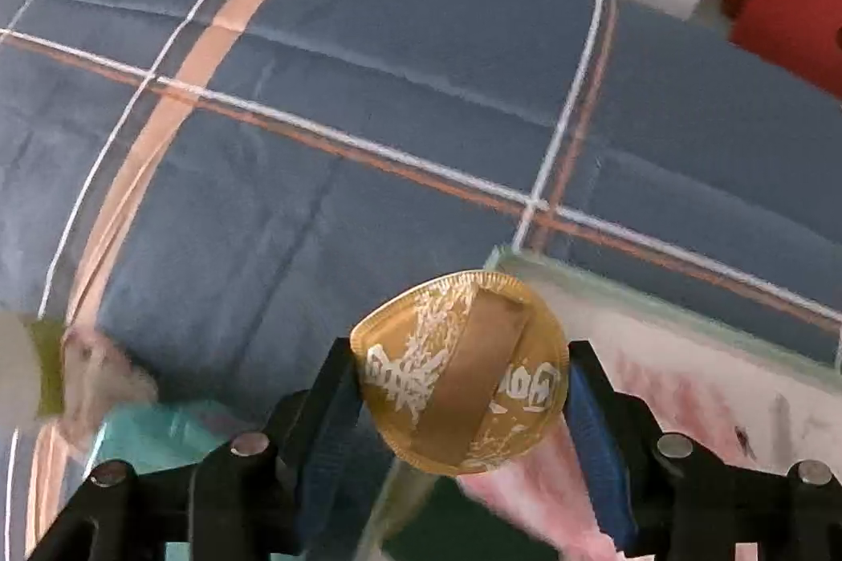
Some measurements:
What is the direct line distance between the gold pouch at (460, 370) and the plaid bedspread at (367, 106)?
~17.5 cm

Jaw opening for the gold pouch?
~5.0 cm

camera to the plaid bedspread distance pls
~24.9 cm

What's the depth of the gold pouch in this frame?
~10.9 cm

